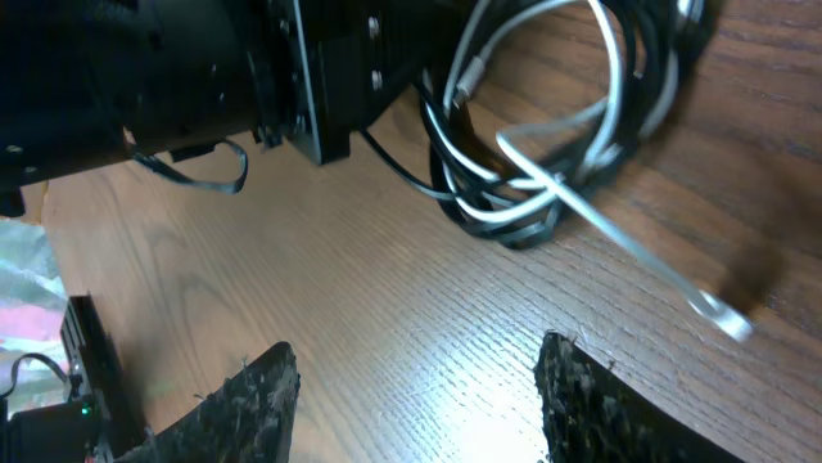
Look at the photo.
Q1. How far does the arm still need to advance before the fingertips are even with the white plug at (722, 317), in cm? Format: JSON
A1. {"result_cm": 4.4}

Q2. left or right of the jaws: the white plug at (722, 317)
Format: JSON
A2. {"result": "right"}

